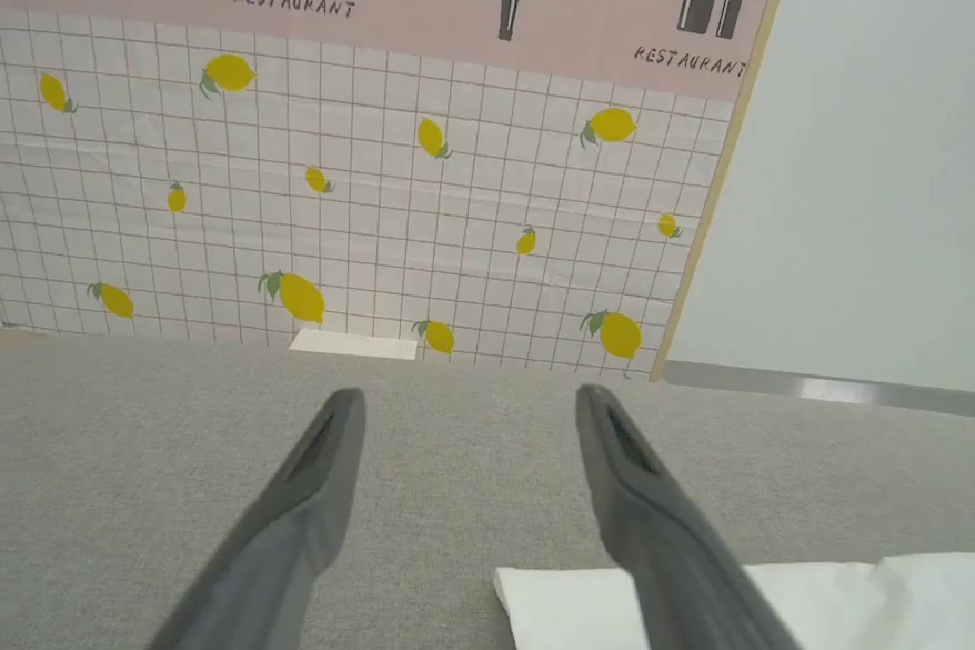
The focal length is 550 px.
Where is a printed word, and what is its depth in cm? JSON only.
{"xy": [654, 55], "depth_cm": 80.6}
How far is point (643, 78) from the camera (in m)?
0.820
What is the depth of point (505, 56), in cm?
80.8
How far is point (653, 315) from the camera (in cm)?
100.3
